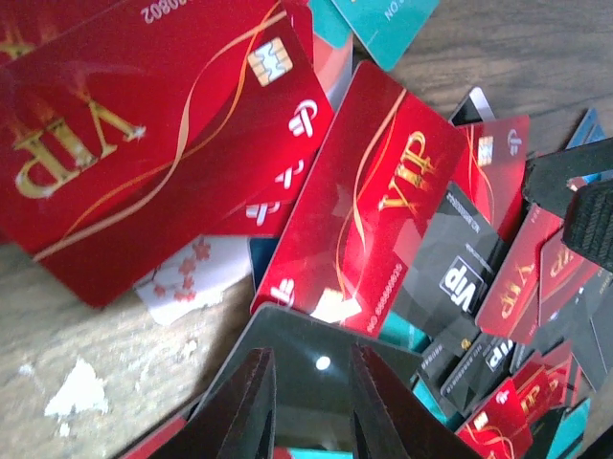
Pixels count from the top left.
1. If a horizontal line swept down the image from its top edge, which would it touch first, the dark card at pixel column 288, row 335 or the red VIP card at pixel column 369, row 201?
the red VIP card
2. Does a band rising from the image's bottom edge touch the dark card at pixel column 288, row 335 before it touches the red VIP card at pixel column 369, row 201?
yes
